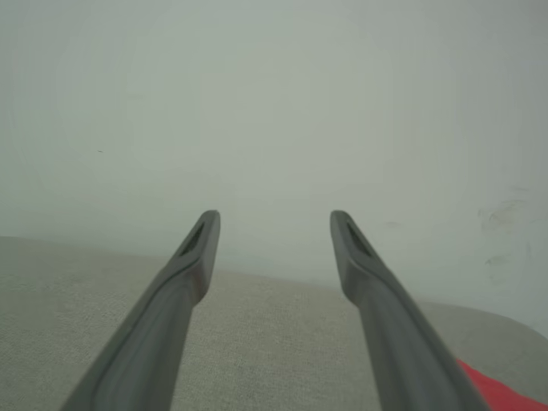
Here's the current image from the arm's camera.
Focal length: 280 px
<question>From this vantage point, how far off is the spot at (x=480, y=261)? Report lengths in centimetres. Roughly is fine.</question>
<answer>From the lens, the spot at (x=480, y=261) is about 54 cm away.</answer>
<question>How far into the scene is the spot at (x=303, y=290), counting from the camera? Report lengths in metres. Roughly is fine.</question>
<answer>The estimated depth of the spot at (x=303, y=290) from the camera is 0.44 m.</answer>
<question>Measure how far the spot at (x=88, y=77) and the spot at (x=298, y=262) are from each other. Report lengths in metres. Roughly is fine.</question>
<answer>The spot at (x=88, y=77) and the spot at (x=298, y=262) are 0.61 m apart.</answer>
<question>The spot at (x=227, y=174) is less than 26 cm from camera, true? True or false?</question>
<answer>False</answer>
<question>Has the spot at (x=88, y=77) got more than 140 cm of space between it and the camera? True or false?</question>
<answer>False</answer>
